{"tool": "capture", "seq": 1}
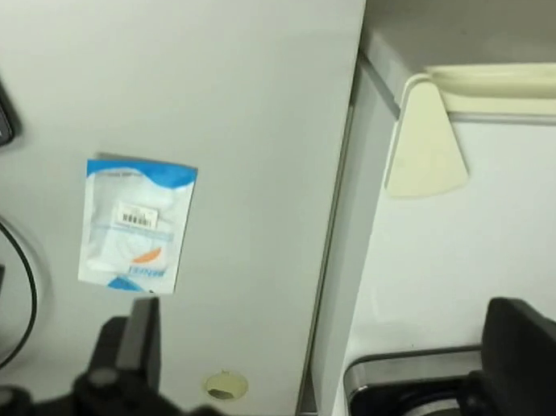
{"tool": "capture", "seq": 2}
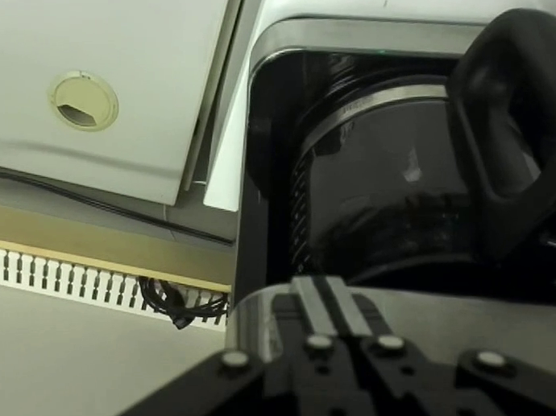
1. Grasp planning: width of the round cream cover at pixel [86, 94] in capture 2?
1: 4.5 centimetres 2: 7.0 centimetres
2
